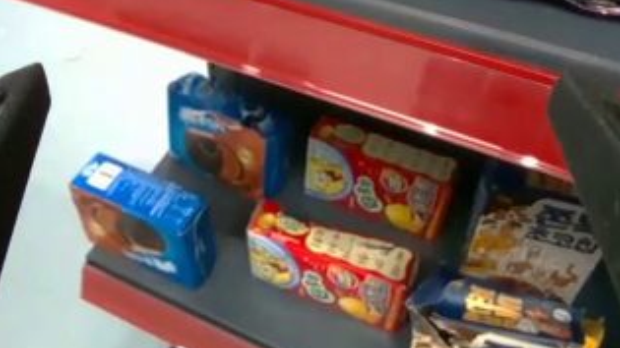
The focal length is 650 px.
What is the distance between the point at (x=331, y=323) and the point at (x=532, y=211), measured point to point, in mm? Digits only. 198
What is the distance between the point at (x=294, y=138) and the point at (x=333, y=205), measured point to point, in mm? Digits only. 80
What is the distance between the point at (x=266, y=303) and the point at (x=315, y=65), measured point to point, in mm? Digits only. 351
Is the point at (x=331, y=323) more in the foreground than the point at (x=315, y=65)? no
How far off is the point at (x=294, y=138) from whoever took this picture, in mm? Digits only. 660
